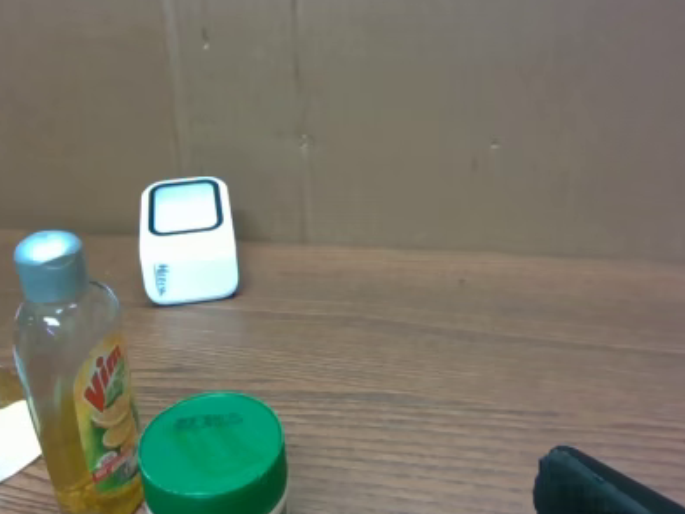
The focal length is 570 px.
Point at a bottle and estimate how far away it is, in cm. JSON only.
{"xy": [70, 352], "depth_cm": 27.2}
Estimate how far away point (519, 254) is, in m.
0.589
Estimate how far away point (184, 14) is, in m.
0.593
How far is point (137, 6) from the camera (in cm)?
60.4
